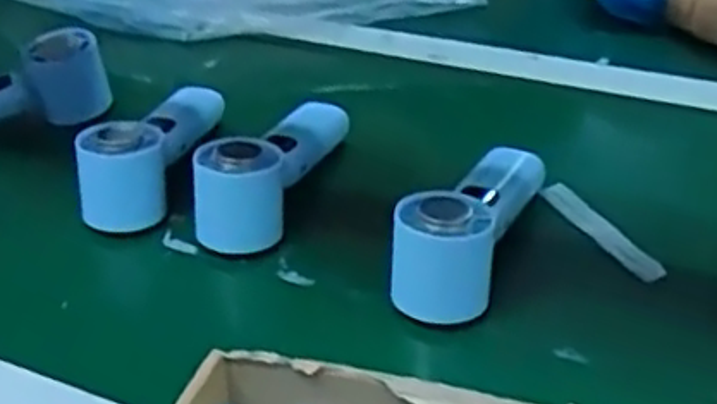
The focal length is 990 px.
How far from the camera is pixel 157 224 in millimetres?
628

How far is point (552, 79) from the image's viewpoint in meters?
0.784

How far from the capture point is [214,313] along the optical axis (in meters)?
0.602

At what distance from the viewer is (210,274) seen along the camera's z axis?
1.982ft

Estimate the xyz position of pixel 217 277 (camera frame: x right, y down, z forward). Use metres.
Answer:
(-0.086, 0.046, 0.603)

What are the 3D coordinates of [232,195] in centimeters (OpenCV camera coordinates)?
(-7.6, -0.4, 59.4)

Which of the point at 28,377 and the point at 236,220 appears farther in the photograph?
the point at 236,220

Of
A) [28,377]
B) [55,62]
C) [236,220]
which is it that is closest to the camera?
[28,377]

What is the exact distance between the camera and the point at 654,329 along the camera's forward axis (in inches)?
21.80

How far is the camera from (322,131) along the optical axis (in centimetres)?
66.8

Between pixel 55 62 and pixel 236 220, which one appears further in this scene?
pixel 55 62

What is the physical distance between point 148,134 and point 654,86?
14.94 inches

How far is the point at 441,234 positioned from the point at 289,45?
40.3 centimetres

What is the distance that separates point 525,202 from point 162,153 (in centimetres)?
22.9

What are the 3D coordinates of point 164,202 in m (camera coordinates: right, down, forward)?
(-0.125, 0.000, 0.633)

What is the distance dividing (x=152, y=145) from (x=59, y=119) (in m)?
0.173

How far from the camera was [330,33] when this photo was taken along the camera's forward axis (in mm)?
847

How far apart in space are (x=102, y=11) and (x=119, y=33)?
0.027 meters

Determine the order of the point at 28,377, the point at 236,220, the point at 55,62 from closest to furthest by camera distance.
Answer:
the point at 28,377 < the point at 236,220 < the point at 55,62

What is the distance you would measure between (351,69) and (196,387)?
0.543 metres

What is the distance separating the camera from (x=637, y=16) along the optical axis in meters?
0.828

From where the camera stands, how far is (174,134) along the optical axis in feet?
2.128

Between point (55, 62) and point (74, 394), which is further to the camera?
point (55, 62)
